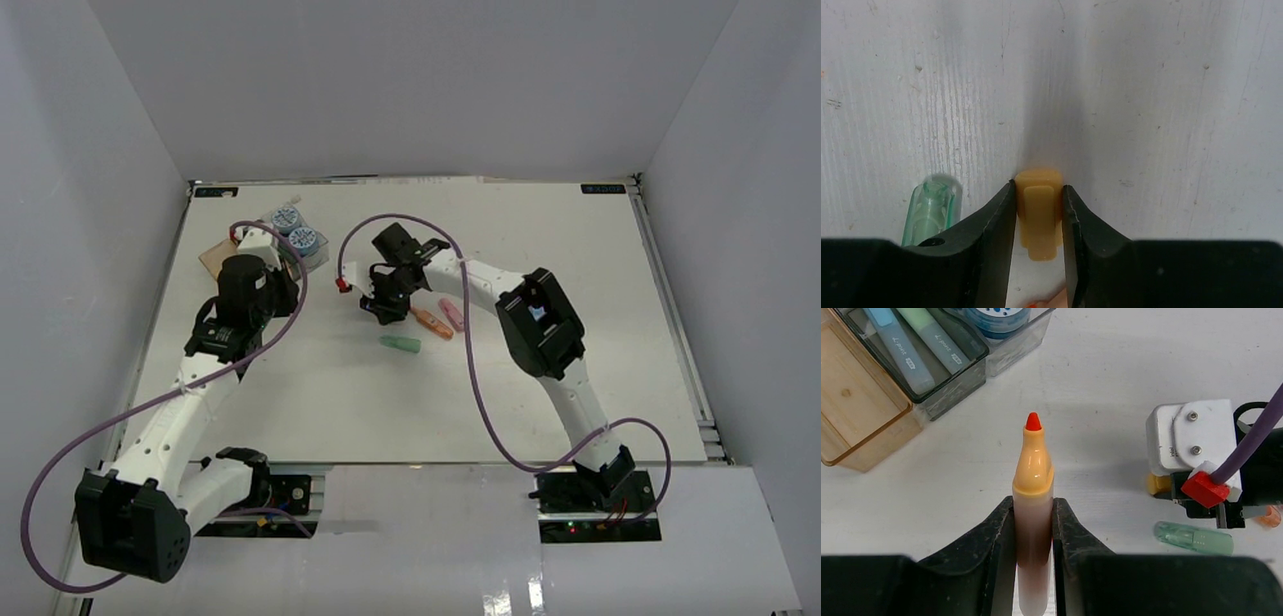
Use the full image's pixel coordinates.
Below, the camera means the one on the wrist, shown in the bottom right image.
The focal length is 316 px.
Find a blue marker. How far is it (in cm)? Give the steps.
Pixel: (897, 342)
Edge pixels: (887, 346), (906, 335)
Size in pixels = sqrt((906 - 887)^2 + (346 - 335)^2) = 22 px
True size ≈ 2.2 cm
Distance from the camera = focal length * true size / size in pixels = 316 * 2.2 / 22 = 31.6 cm
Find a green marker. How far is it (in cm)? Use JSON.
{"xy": [929, 328], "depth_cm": 31.4}
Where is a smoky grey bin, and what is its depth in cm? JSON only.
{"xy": [953, 392], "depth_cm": 29.2}
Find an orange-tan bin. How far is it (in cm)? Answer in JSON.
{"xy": [845, 394], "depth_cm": 30.8}
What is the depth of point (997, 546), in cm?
8.8
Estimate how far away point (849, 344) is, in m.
0.317
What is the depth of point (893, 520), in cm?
29.7
